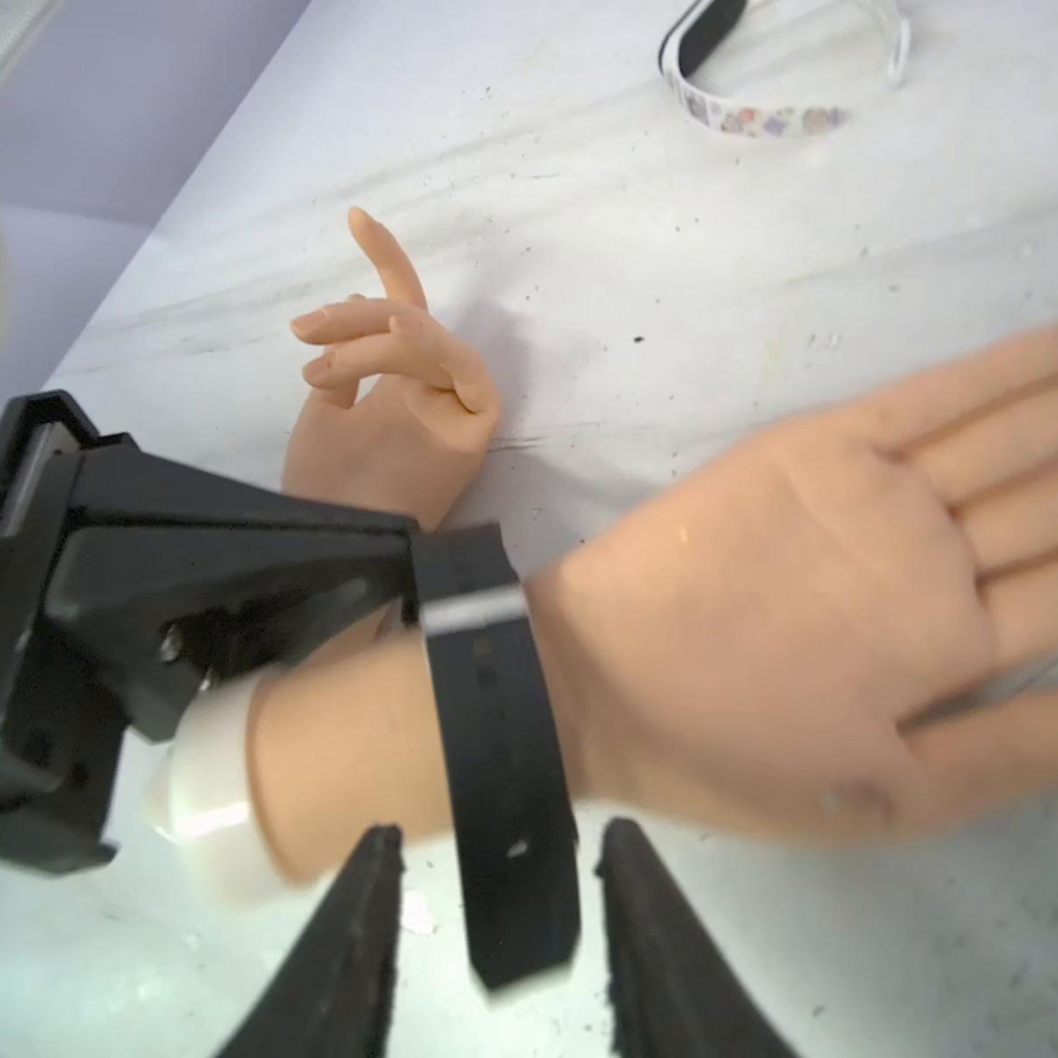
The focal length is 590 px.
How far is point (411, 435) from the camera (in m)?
0.223
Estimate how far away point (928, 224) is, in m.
0.191
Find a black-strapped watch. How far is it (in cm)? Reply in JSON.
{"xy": [514, 821], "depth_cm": 10.4}
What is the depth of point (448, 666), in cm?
11.4
